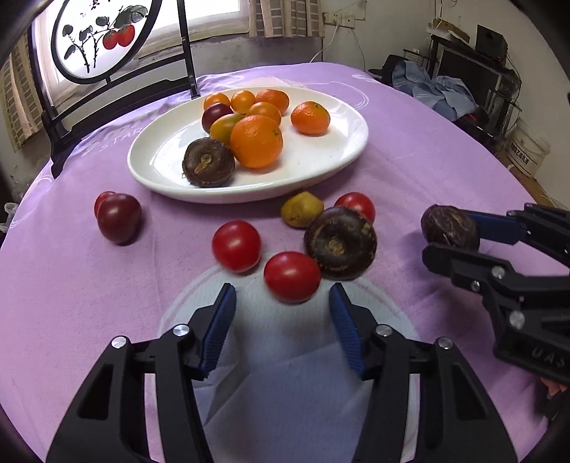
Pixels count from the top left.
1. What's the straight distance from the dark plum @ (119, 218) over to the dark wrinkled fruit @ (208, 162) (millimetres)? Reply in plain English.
distance from the dark plum @ (119, 218) to the dark wrinkled fruit @ (208, 162) is roughly 82 millimetres
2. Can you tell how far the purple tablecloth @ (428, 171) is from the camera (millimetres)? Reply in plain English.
The distance from the camera to the purple tablecloth @ (428, 171) is 193 millimetres.
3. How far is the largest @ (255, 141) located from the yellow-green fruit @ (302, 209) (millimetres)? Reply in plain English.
Straight-line distance, the largest @ (255, 141) to the yellow-green fruit @ (302, 209): 68 millimetres.
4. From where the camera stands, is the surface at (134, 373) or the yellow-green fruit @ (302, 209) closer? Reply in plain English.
Depth-wise, of the surface at (134, 373) and the yellow-green fruit @ (302, 209), the nearer is the surface at (134, 373).
